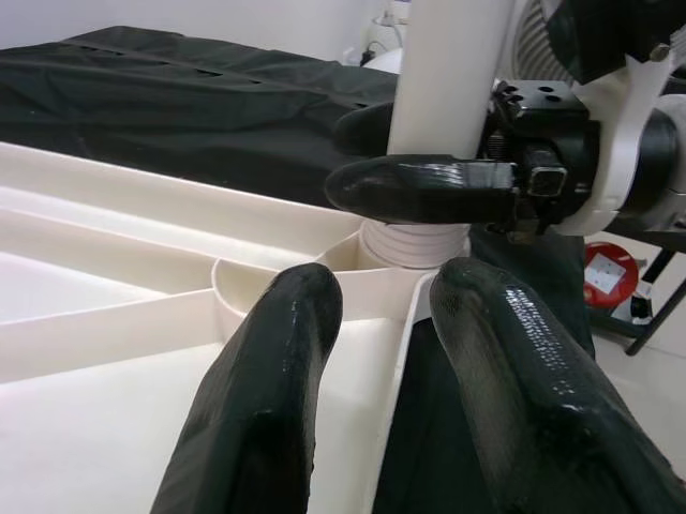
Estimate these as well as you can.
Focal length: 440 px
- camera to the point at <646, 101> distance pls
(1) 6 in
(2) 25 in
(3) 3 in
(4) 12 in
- 1
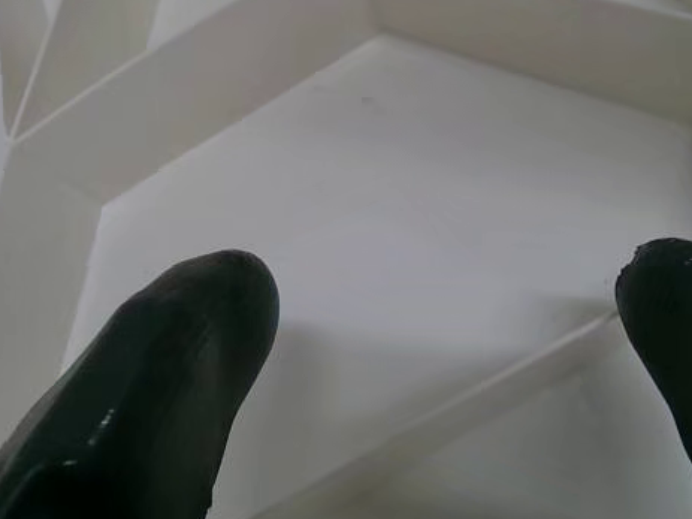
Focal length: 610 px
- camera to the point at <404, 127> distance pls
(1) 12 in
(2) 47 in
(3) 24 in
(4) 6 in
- 4
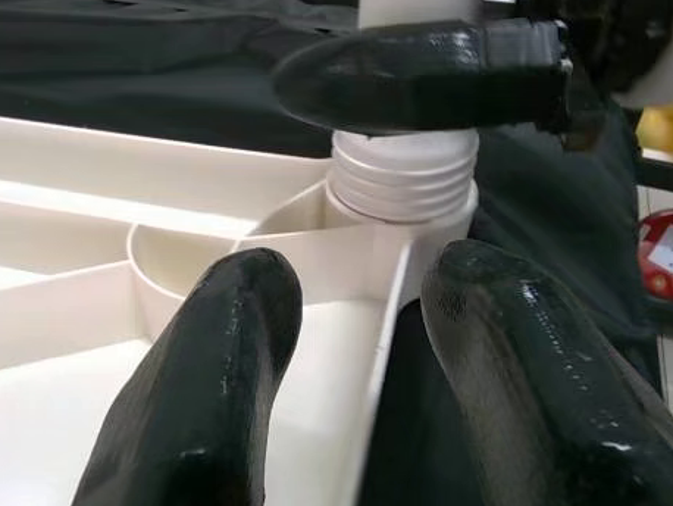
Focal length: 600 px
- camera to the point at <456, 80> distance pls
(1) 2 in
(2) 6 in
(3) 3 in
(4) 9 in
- 2
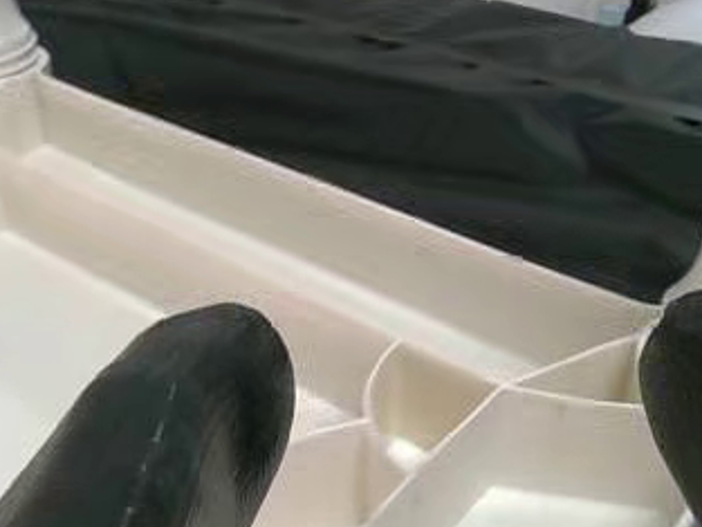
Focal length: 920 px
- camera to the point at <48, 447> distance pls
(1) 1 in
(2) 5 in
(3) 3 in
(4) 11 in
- 3
